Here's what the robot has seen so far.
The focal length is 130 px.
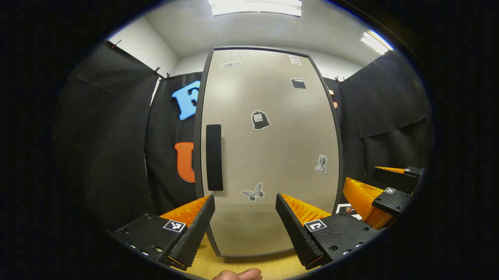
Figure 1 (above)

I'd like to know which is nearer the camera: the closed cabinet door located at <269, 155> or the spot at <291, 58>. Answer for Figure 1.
closed cabinet door located at <269, 155>
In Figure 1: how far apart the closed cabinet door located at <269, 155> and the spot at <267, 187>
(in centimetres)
7.8
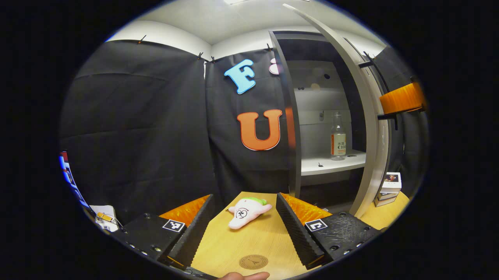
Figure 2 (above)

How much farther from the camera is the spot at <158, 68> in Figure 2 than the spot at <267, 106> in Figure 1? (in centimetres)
22.8
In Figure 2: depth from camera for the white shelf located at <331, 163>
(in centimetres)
32.4
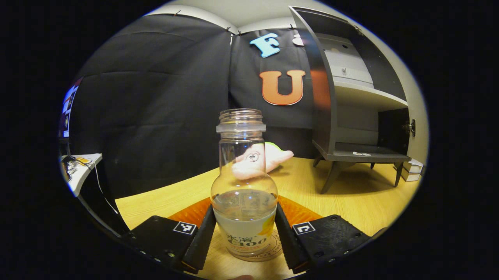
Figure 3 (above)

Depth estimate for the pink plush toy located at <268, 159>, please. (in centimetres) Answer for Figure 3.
37.5
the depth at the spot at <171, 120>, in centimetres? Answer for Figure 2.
65.5
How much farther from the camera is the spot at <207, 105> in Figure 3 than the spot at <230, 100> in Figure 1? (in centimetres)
43.7
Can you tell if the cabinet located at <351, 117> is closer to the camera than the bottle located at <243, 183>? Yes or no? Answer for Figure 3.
no
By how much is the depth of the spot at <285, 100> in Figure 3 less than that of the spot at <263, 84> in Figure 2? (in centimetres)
12.8
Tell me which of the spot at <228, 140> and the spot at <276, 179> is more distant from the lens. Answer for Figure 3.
spot at <276, 179>
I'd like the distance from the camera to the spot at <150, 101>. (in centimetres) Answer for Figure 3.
47.7
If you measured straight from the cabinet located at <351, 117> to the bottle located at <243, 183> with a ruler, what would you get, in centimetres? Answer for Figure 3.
53.9
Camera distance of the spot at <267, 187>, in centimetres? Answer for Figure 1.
24.1
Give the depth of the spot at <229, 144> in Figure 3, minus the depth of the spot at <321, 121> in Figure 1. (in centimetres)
-18.4
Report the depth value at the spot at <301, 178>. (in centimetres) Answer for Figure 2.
54.1
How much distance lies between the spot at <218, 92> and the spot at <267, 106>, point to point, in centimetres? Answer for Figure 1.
12.7
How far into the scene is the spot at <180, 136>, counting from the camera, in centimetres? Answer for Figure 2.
69.3
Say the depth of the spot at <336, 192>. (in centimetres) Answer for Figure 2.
38.8
